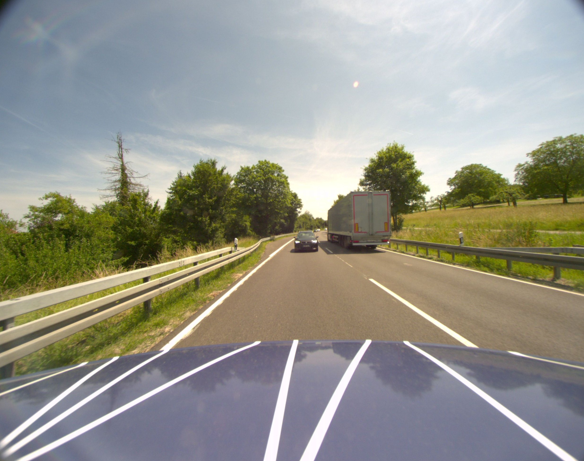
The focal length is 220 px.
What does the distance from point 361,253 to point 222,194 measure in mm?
11706

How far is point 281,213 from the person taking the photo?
3979 cm

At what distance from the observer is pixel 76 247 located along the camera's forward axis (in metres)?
12.1

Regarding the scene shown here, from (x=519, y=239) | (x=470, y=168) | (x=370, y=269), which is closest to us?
(x=370, y=269)

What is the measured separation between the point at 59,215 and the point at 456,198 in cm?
7392

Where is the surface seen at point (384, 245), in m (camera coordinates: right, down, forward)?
(5.37, 0.85, 12.38)

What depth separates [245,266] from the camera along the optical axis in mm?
10093

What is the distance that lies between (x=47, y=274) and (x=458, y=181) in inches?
3070

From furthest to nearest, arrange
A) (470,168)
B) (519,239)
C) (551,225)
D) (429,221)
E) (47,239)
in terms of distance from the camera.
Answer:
(470,168), (429,221), (551,225), (47,239), (519,239)

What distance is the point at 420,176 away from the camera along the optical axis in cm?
2445

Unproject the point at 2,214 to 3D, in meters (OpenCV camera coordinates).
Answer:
(-18.34, -1.00, 14.05)

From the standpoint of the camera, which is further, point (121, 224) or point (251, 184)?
point (251, 184)

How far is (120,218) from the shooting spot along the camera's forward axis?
18688 millimetres

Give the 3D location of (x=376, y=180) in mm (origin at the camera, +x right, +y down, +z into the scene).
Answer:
(9508, -5532, 23854)

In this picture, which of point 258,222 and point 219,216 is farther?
point 258,222

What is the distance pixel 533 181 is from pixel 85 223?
2594 inches

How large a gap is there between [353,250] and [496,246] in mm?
7265

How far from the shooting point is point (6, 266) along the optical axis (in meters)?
8.88

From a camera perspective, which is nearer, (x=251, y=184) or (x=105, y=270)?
(x=105, y=270)

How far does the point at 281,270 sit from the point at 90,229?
487 inches

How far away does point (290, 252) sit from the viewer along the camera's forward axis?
54.4 ft

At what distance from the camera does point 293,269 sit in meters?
9.12

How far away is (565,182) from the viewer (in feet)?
120
